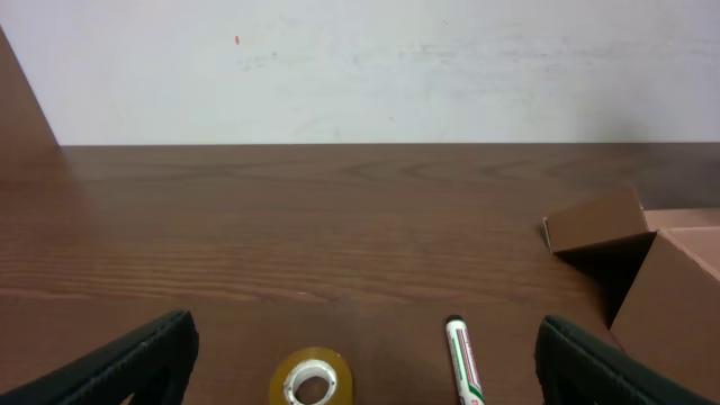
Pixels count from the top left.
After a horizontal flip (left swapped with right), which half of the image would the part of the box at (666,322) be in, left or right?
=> Left.
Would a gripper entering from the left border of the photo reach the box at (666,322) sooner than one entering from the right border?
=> No.
